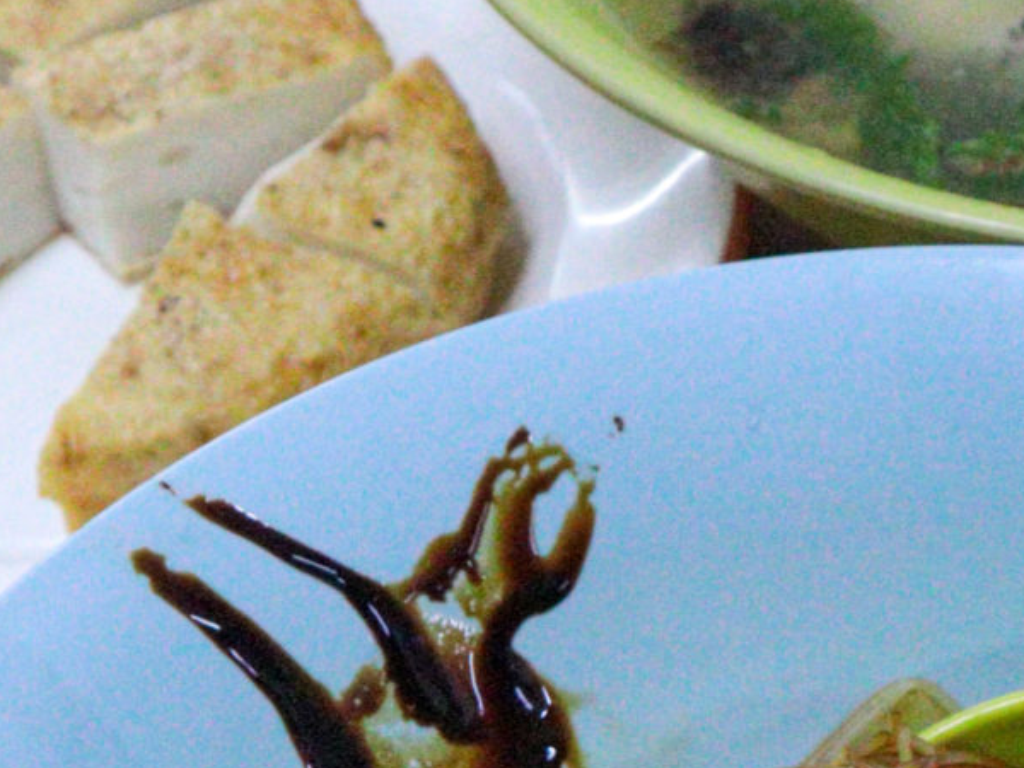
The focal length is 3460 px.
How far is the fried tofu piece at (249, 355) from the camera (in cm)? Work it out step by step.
Edge pixels: (42, 495), (419, 287)
Physical size ~ 5.2 cm
Size in pixels = sqrt((419 - 42)**2 + (495 - 287)**2) = 431 px
Distance = focal length * physical size / size in pixels = 3460 * 5.2 / 431 = 41.7 cm
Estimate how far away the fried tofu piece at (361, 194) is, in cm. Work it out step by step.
Edge pixels: (242, 225), (438, 66)
Physical size ~ 3.1 cm
Size in pixels = sqrt((438 - 242)**2 + (225 - 66)**2) = 252 px
Distance = focal length * physical size / size in pixels = 3460 * 3.1 / 252 = 42.6 cm
